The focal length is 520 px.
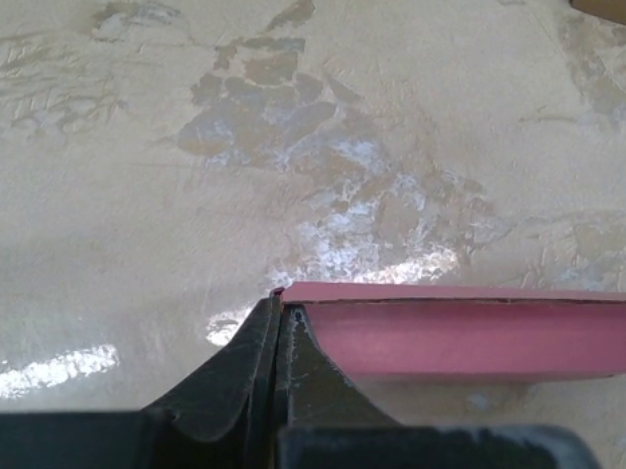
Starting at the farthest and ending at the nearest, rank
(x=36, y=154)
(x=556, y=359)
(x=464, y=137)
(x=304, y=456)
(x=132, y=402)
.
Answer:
(x=464, y=137) > (x=36, y=154) > (x=132, y=402) > (x=556, y=359) > (x=304, y=456)

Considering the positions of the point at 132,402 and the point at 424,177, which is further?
the point at 424,177

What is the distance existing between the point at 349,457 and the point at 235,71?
262mm

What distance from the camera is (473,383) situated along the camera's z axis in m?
0.236

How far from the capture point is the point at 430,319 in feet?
0.515

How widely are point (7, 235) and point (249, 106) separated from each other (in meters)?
0.128

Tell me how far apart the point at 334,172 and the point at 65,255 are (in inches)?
5.14

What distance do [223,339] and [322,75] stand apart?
14.6 centimetres

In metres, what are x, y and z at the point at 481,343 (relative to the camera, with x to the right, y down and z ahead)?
(0.052, 0.034, 0.160)

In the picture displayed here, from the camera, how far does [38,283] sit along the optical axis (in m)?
0.225

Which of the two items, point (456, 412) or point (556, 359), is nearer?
point (556, 359)

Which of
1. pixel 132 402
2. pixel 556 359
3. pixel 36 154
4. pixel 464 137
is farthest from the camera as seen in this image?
pixel 464 137

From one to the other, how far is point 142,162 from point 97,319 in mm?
76

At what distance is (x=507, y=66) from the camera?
0.295 metres

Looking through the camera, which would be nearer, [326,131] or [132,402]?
[132,402]

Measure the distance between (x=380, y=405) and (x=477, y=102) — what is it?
0.169 m

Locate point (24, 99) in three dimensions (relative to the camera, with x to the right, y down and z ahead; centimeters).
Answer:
(-14.0, -6.5, 25.0)

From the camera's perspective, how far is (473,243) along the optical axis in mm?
258

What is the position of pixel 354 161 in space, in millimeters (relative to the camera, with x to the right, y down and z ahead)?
(21, -37, 264)

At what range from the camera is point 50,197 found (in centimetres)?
23.7

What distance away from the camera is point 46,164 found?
0.794 feet

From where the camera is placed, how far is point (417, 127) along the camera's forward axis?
275mm

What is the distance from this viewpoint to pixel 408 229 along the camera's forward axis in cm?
25.6
